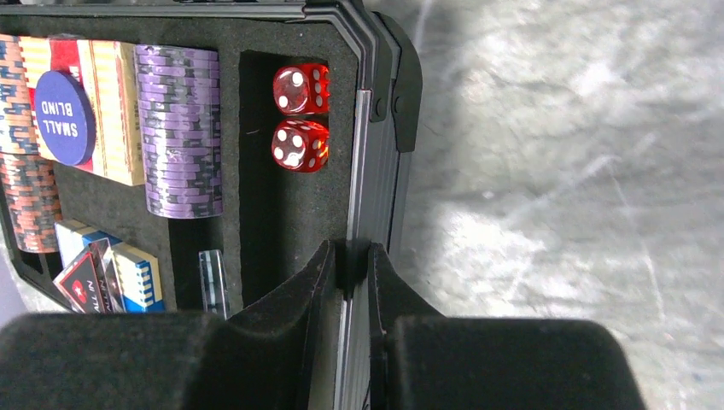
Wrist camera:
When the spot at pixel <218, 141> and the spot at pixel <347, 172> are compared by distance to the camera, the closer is the spot at pixel <347, 172>.
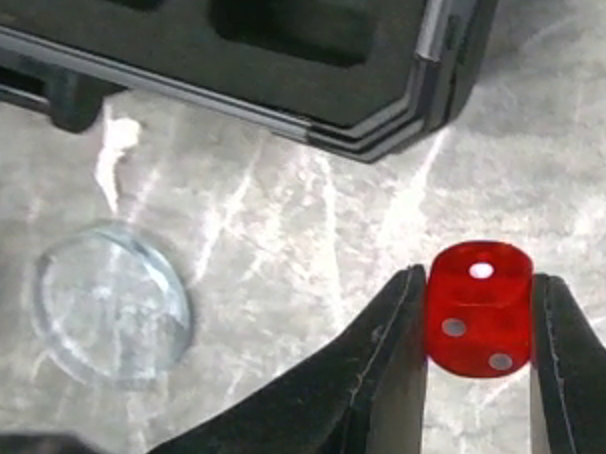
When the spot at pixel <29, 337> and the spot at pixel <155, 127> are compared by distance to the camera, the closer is the spot at pixel <155, 127>.
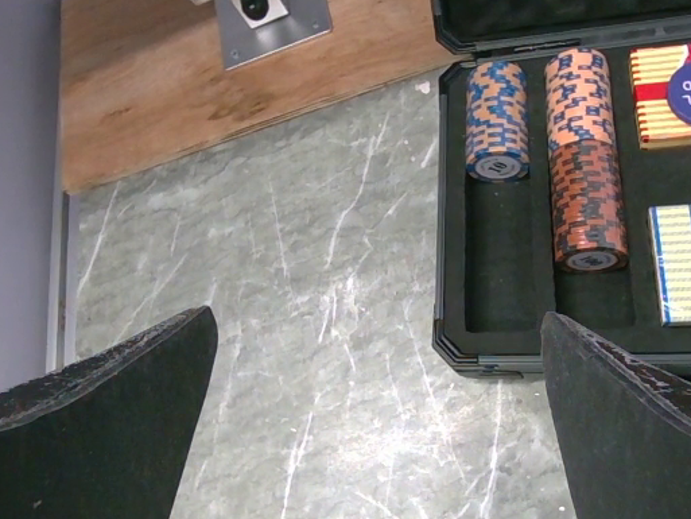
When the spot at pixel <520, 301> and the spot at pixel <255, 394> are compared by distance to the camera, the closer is the spot at pixel <520, 301>.
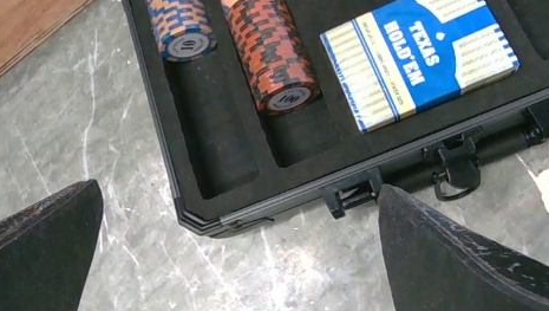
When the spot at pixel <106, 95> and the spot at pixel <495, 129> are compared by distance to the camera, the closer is the spot at pixel <495, 129>.
